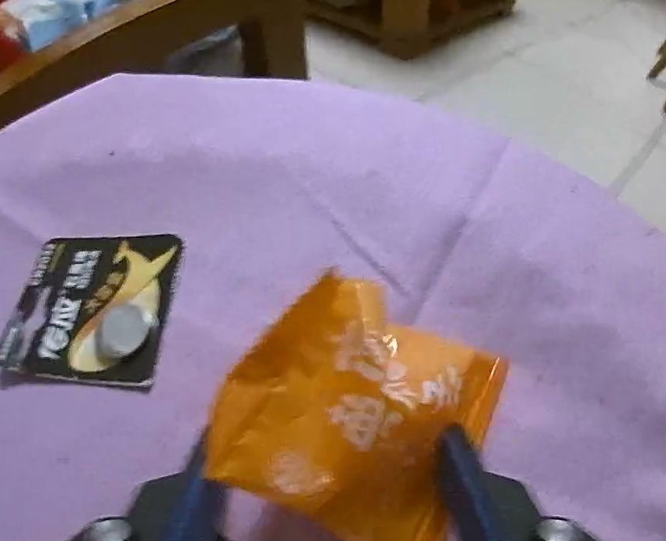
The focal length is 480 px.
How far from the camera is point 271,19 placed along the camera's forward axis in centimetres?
83.8

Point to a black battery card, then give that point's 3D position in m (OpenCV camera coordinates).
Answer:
(94,313), at (-0.092, 0.015, 0.172)

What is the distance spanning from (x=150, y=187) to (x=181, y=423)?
0.113 m

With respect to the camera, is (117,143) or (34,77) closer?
(117,143)

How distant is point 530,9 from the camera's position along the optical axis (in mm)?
1933

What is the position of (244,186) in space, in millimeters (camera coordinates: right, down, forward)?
(-38, -37, 207)

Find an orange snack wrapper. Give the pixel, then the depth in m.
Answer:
(364, 419), 0.115 m

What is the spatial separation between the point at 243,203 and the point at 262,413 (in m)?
0.113

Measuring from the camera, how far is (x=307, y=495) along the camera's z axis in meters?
0.102

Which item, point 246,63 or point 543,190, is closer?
point 543,190

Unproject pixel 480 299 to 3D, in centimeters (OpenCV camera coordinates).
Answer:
(5.4, 1.0, 17.1)

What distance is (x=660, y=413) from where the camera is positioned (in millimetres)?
142

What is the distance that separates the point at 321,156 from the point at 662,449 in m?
0.184

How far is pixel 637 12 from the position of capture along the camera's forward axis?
206.7 cm

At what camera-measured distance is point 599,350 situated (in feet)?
0.515

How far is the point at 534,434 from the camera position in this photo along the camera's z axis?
143 mm

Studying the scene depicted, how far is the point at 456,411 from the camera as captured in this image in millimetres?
129

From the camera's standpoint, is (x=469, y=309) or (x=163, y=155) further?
(x=163, y=155)

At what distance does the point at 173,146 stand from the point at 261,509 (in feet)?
0.570
